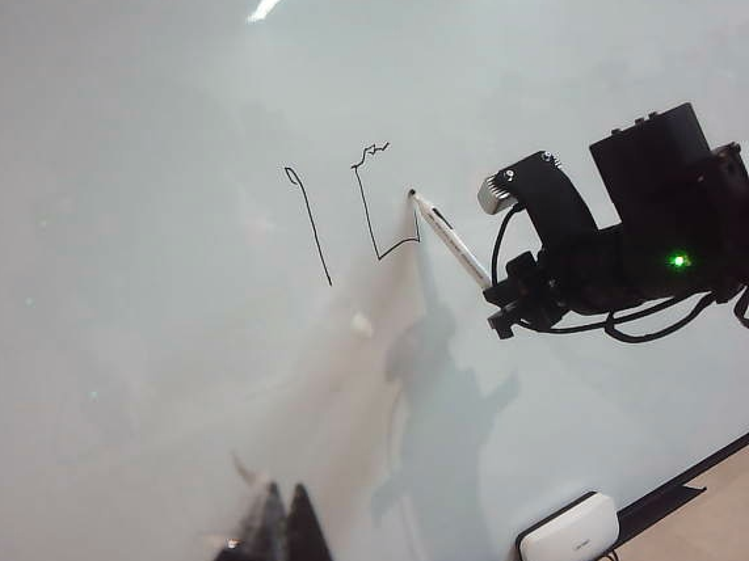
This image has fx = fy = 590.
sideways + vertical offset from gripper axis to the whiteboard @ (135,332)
left by 16.5 cm, down by 21.0 cm
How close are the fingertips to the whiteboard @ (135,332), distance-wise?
43.5 cm
